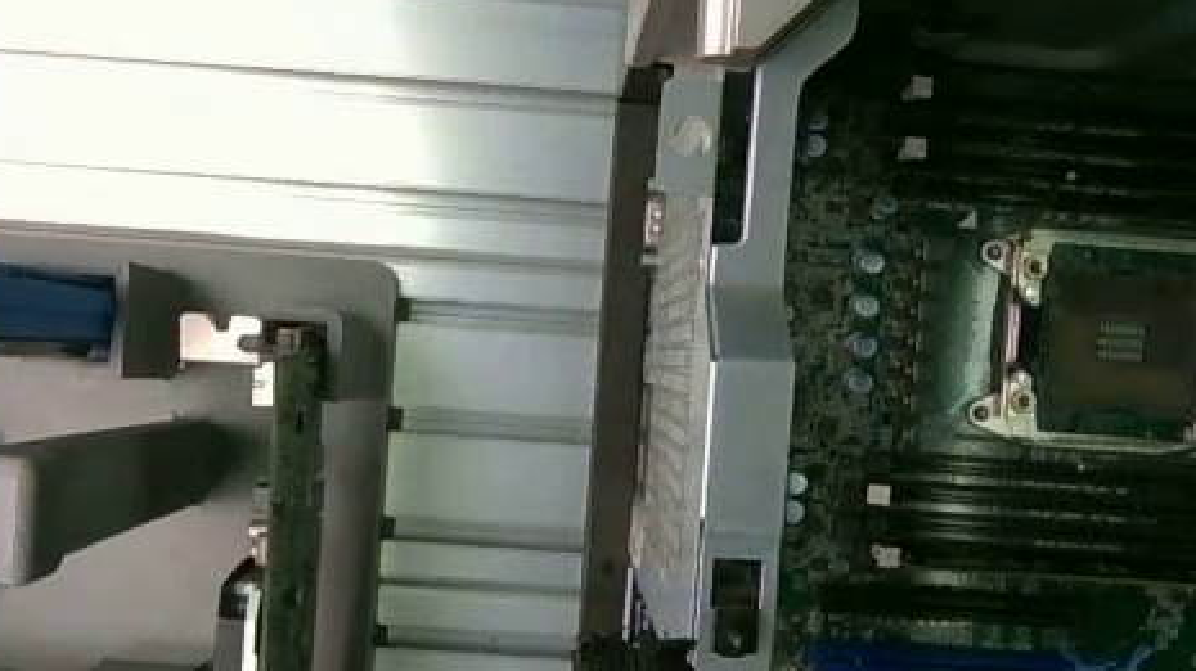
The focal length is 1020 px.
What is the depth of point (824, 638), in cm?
35.2
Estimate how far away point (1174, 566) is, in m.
0.352
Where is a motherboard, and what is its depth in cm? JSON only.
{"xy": [1091, 548], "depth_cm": 35.2}
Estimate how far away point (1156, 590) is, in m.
0.353
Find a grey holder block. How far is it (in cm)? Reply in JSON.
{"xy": [1, 510], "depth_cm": 22.1}
